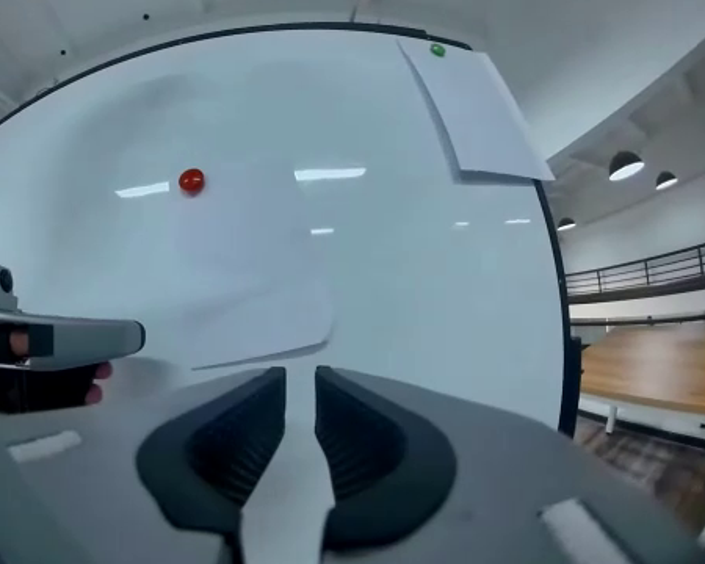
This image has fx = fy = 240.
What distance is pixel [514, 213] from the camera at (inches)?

12.3

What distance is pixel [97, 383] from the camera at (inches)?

6.6

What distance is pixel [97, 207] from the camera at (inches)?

7.0

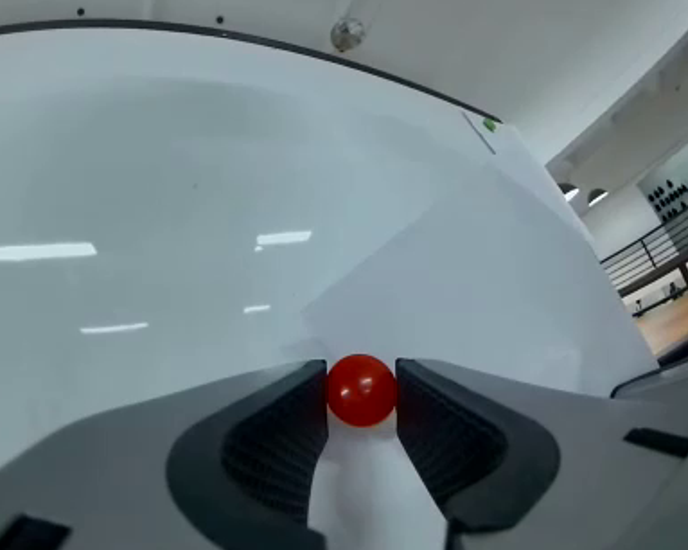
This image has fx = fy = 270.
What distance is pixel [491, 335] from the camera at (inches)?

7.2

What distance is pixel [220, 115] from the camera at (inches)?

6.3

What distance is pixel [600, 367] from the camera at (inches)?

9.5

